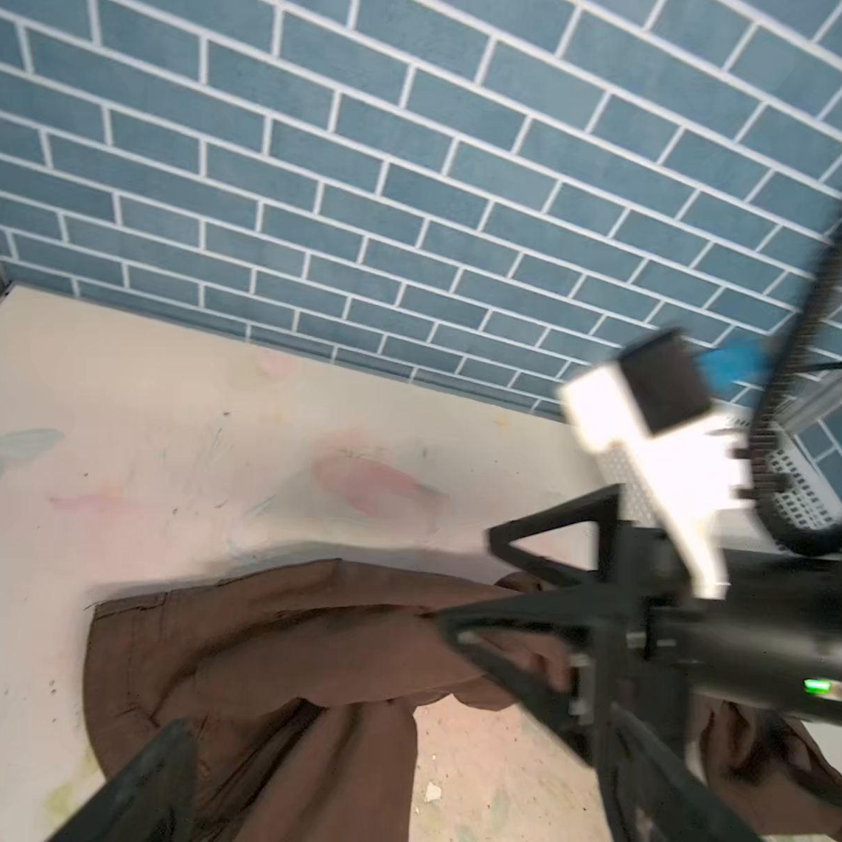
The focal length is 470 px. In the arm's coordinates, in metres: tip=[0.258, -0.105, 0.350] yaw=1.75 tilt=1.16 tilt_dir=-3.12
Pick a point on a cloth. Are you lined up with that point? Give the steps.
Cloth: pixel (298, 659)
Where the gripper would land, going straight down: (238, 819)
Error right in the image ≈ 0.026 m
Error up in the image ≈ 0.096 m
Image right, in the arm's axes = (cos(yaw), sin(yaw)) = (cos(1.75), sin(1.75)) = (-0.178, 0.984)
Image up, in the arm's axes = (-sin(yaw), cos(yaw)) = (-0.984, -0.178)
Move = error right · image right + error up · image up = 0.026 · (-0.178, 0.984) + 0.096 · (-0.984, -0.178) = (-0.099, 0.008) m
Target = tip + move = (0.258, -0.105) + (-0.099, 0.008) = (0.159, -0.097) m
Length of the move = √((-0.099)² + 0.008²) = 0.099 m
Lined up (within 0.02 m)? 0.099 ≥ 0.02, so no
